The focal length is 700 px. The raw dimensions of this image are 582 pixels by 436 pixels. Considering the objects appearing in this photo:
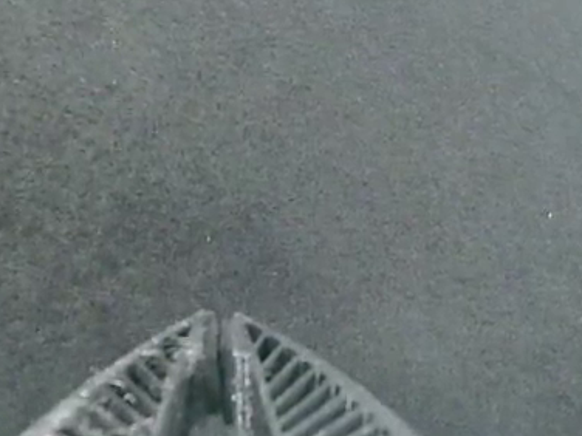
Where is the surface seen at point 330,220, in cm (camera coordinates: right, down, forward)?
(1.1, 0.1, 19.6)

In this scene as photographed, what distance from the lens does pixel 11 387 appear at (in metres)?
0.16

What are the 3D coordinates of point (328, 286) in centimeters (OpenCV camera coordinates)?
(1.0, 1.8, 18.5)

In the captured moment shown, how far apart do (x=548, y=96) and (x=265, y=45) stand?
9.6 centimetres

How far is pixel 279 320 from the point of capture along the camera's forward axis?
0.580ft

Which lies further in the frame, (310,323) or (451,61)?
(451,61)

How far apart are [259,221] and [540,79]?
0.378 ft

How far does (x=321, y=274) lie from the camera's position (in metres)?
0.19

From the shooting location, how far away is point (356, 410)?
0.10 metres

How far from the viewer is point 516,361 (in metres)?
0.18

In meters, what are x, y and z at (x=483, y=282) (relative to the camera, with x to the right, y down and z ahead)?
(0.053, 0.018, 0.195)

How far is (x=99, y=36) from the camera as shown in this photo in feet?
0.69

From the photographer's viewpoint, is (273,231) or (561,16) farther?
(561,16)

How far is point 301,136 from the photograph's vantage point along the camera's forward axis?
208 mm

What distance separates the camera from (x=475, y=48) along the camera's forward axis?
241 millimetres

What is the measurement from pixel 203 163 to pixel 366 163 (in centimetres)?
4.8

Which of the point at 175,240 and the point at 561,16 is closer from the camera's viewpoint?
the point at 175,240

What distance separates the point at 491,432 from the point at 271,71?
121 millimetres

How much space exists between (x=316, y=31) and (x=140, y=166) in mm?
78

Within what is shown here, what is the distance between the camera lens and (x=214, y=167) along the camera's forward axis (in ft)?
0.65
